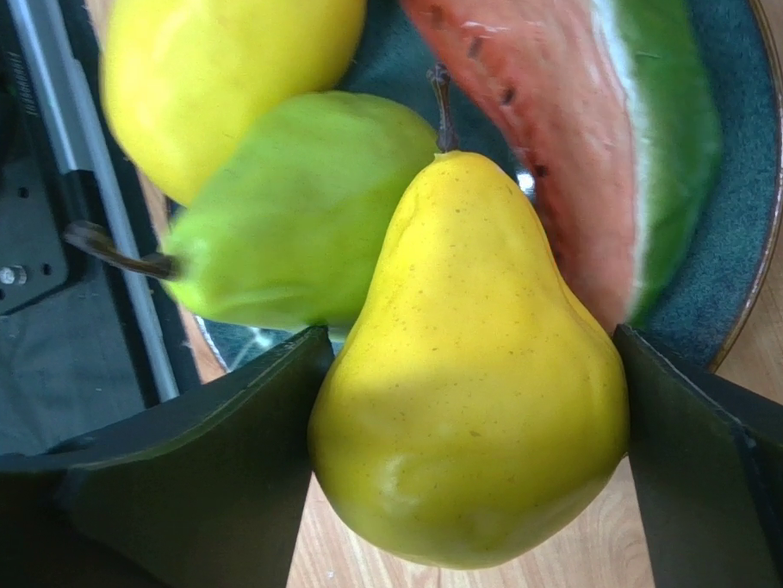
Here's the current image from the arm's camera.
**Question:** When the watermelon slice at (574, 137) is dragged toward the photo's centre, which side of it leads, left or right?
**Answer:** left

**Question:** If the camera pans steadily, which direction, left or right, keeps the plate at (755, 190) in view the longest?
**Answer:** right

